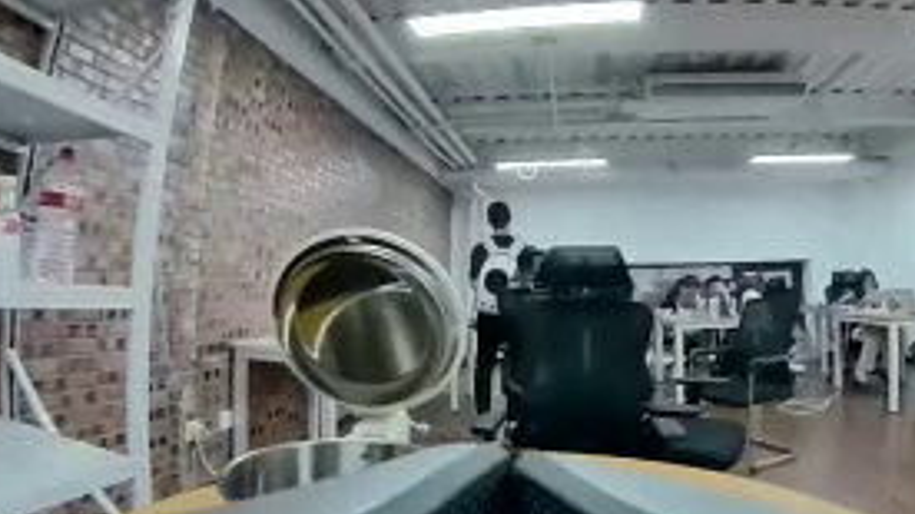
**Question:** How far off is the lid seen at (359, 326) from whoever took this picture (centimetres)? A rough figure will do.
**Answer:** 30 centimetres.

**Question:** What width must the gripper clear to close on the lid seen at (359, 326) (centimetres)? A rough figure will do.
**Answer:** 12 centimetres.

